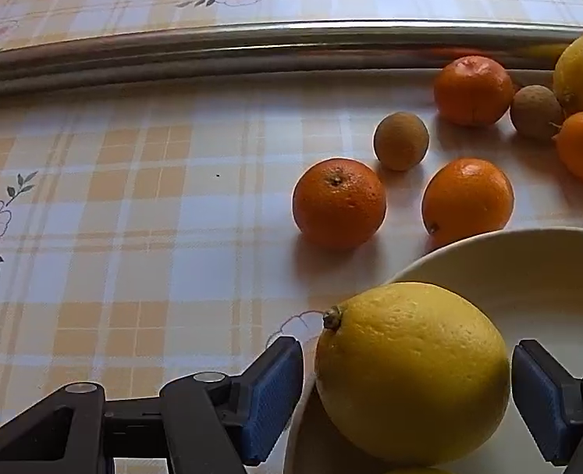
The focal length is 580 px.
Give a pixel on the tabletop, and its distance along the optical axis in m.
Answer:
(103, 193), 0.273 m

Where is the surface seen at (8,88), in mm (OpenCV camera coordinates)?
(-173, -84, 313)

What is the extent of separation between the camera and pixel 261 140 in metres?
0.29

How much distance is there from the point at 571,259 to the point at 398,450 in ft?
0.38

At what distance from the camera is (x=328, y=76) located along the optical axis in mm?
317

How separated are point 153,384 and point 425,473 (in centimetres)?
11.1

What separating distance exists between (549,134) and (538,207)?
0.04 metres

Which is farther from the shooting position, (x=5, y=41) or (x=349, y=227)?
(x=5, y=41)

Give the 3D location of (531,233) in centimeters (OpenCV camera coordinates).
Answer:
(9.2, -0.1, 21.1)

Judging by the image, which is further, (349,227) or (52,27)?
(52,27)

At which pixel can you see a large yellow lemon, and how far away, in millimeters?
[411,372], 136 millimeters

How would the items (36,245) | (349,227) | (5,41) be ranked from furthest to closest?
(5,41)
(36,245)
(349,227)

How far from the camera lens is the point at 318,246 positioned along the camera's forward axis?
0.25 metres

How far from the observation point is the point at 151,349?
223 millimetres

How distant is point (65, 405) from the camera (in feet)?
0.30

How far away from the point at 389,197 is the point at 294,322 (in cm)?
7.7

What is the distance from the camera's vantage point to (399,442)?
0.472 feet

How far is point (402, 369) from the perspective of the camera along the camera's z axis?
13.7 cm

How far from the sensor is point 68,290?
0.790 feet
